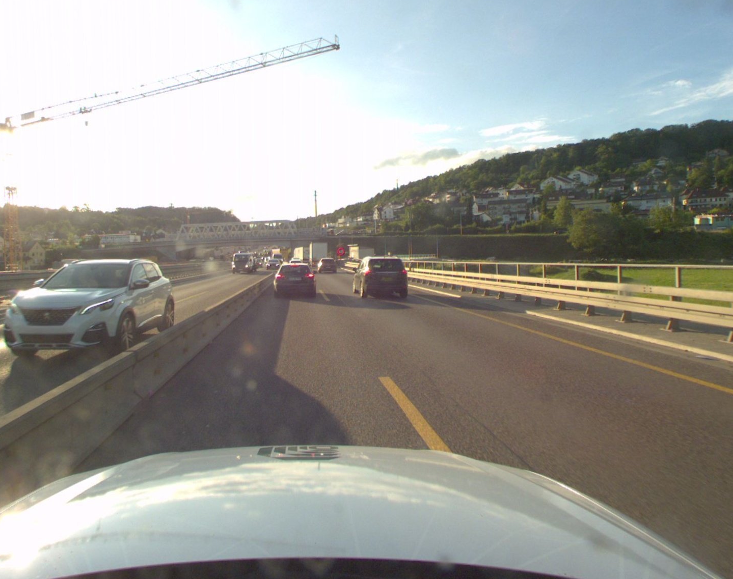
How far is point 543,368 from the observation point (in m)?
7.23

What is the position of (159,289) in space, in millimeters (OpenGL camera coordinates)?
(-4239, -8, -9578)

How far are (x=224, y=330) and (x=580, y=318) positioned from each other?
8.22 meters

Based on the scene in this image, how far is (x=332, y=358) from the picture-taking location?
7.71 m

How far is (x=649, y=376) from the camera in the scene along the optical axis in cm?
694

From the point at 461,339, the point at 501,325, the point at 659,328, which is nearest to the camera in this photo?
the point at 461,339

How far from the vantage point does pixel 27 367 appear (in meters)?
6.62

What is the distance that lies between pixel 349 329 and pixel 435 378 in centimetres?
456

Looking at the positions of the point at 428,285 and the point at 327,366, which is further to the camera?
the point at 428,285

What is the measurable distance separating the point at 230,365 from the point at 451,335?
15.6 feet

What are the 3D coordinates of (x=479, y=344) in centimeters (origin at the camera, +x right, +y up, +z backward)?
(190, -93, -916)

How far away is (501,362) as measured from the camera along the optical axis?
24.8 ft

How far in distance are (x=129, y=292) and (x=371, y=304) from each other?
9581 millimetres

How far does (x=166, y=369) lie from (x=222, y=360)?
57.0 inches

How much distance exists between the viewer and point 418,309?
603 inches

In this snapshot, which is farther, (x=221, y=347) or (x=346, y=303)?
(x=346, y=303)

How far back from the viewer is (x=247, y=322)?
39.1 feet

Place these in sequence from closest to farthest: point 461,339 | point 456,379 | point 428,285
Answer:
1. point 456,379
2. point 461,339
3. point 428,285

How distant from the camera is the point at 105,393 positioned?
13.5 feet

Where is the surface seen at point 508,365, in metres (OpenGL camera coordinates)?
(1.91, -1.02, -7.37)

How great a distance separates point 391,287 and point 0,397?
14.8 metres

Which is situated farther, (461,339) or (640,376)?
(461,339)

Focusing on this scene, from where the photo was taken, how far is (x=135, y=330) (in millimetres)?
8203
